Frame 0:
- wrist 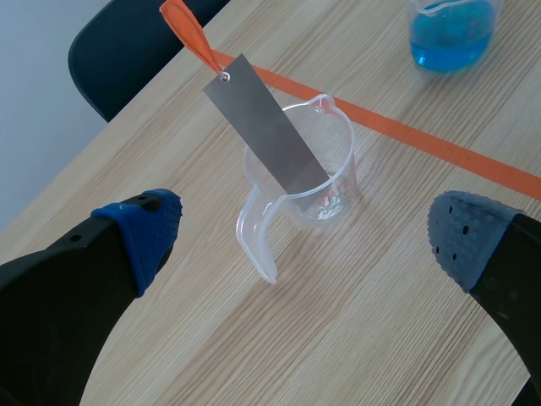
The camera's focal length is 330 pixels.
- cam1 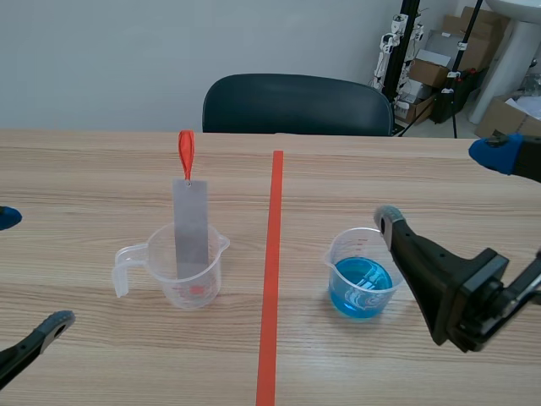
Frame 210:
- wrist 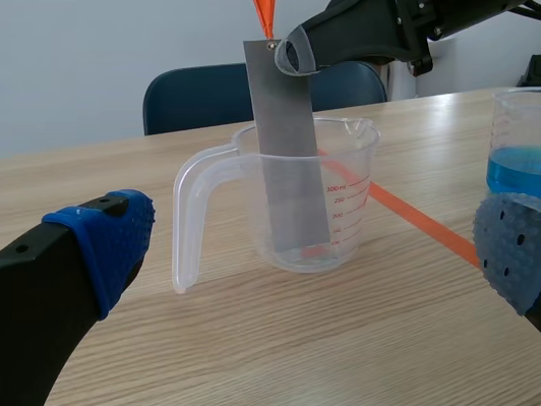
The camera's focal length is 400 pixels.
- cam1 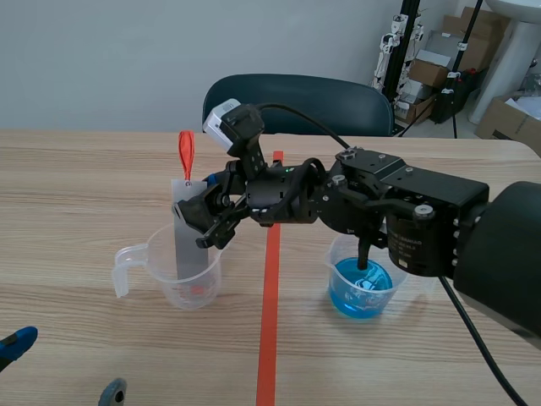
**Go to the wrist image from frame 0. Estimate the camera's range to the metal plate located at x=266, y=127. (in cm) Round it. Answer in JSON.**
{"estimate_cm": 28}

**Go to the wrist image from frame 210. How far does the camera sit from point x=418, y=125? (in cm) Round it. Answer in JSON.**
{"estimate_cm": 58}

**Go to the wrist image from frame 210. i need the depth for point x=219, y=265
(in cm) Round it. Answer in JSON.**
{"estimate_cm": 28}

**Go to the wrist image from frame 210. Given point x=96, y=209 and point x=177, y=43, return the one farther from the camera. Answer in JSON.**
{"estimate": "point x=177, y=43"}

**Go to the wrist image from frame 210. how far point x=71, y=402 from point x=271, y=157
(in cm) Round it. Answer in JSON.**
{"estimate_cm": 15}

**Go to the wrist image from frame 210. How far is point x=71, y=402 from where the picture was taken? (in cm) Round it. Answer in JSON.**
{"estimate_cm": 18}

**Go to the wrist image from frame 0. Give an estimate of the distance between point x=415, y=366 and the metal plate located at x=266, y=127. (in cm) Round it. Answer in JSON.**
{"estimate_cm": 22}

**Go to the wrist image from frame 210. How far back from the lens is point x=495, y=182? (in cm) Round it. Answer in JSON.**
{"estimate_cm": 34}

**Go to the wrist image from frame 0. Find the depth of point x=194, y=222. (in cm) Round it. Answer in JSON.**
{"estimate_cm": 38}

